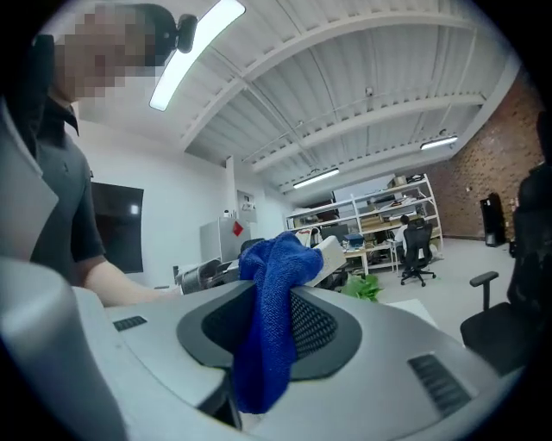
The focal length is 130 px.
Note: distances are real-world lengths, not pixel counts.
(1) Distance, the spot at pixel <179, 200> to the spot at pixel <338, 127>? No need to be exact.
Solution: I'd say 274 cm.
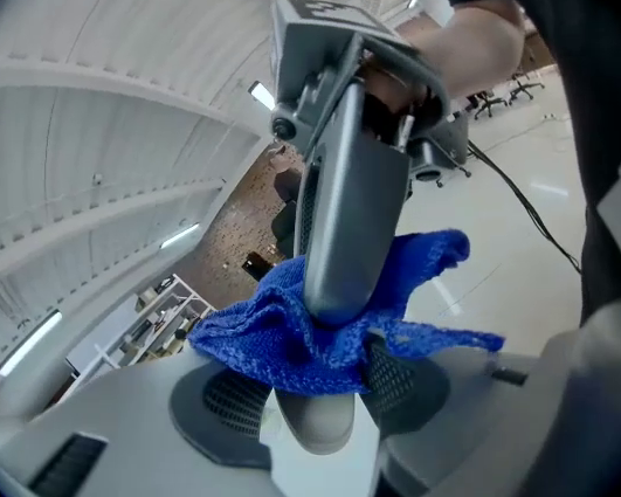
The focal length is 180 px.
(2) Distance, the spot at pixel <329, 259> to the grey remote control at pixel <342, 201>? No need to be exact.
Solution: I'd say 3 cm.
